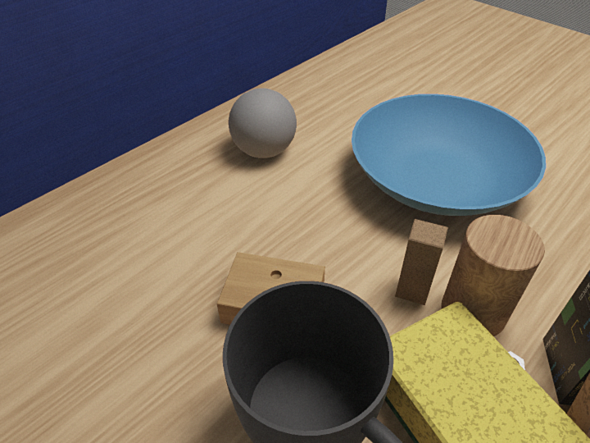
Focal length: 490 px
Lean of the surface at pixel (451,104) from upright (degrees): 27
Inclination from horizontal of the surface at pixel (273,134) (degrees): 77
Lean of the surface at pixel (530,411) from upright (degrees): 90
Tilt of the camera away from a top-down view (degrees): 44
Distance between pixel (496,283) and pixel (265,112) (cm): 24.9
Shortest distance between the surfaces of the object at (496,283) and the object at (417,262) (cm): 1.1
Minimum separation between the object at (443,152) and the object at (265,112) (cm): 5.6
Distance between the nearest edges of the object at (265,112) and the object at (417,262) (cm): 16.7
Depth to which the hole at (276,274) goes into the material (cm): 0.5
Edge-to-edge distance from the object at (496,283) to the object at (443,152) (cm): 4.2
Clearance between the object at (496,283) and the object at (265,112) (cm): 19.9
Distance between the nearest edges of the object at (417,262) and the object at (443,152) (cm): 4.5
